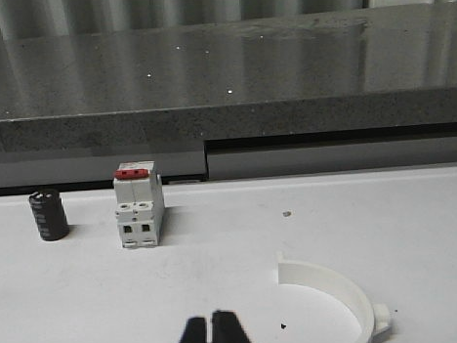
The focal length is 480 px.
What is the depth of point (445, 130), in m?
0.558
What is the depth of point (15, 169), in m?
0.589
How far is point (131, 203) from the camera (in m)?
0.459
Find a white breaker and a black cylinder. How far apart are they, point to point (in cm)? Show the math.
White breaker: at (139, 212), depth ≈ 45.0 cm
Black cylinder: at (46, 202), depth ≈ 47.5 cm
Difference across the image ≈ 9.5 cm
Depth difference = 47.5 - 45.0 = 2.5 cm
Straight-line distance = sqrt(difference across the image^2 + depth difference^2) = sqrt(9.5^2 + 2.5^2) = 9.8 cm
